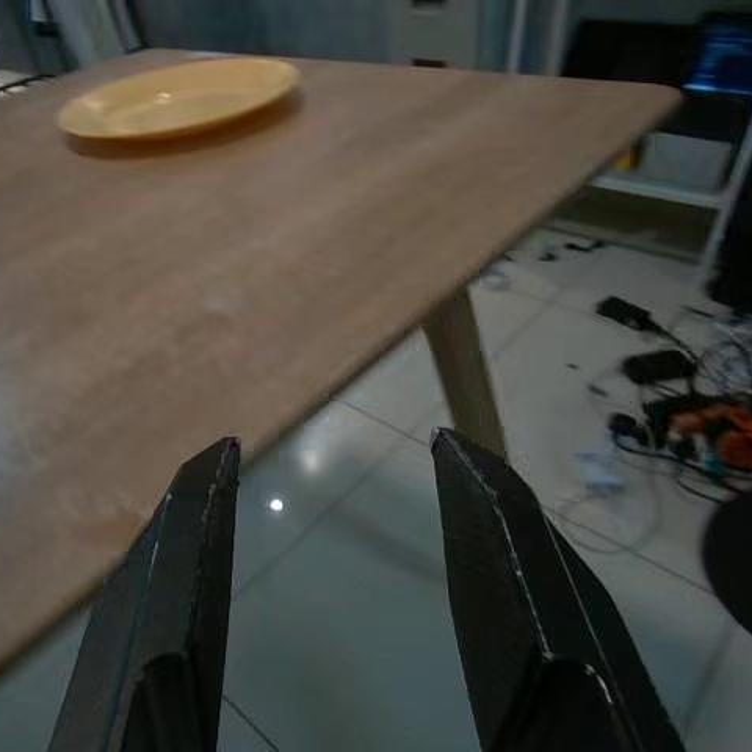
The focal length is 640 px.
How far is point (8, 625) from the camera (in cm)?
15.9
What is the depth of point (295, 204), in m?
0.336
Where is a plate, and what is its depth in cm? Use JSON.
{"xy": [177, 99], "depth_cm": 54.1}
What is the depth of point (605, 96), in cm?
40.7
